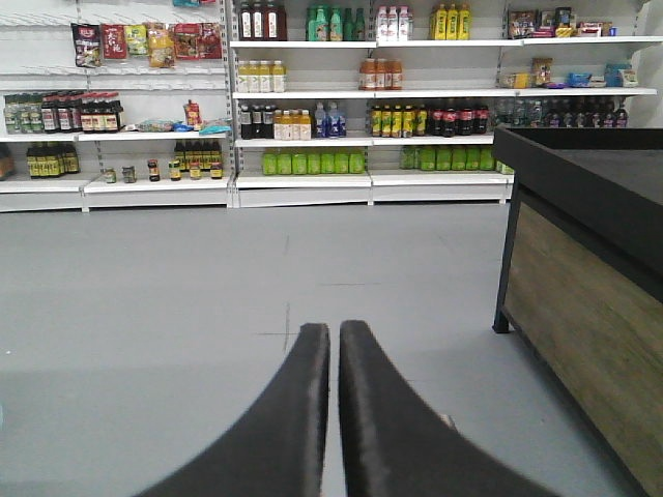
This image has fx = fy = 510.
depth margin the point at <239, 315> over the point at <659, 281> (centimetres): 103
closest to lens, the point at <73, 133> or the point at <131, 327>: point at <131, 327>
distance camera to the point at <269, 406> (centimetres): 8
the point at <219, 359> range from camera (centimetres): 178
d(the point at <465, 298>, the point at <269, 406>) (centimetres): 220
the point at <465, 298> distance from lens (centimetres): 218
